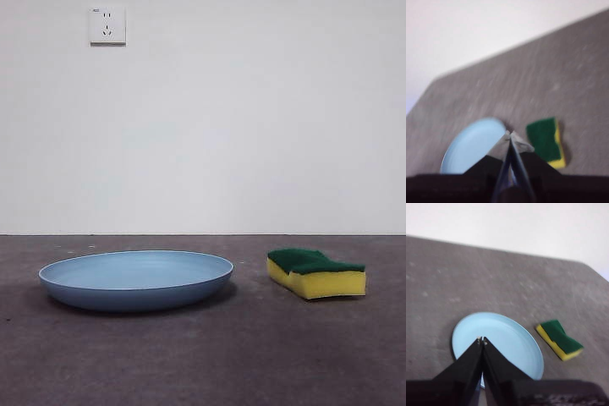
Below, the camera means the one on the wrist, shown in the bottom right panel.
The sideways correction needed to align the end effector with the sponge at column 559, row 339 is 18.7 centimetres right.
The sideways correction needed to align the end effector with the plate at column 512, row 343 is 7.2 centimetres right.
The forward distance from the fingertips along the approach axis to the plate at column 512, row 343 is 27.1 centimetres.
